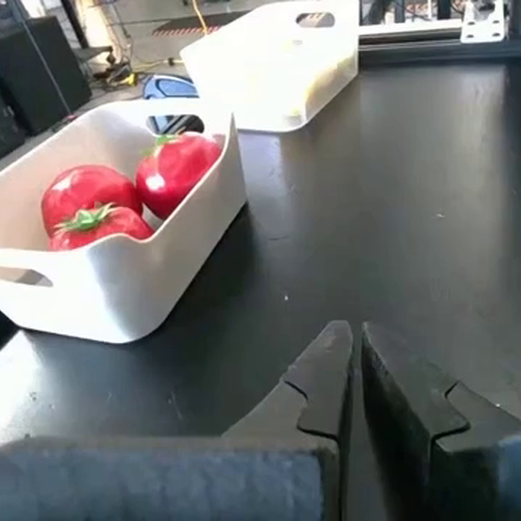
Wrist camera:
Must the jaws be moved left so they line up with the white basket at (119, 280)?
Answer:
yes
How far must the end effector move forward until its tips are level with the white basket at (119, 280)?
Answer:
14.8 cm in the pointing direction.
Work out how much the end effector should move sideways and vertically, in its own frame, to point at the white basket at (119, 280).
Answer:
It's 12.2 cm left and 4.3 cm down in the gripper's frame.
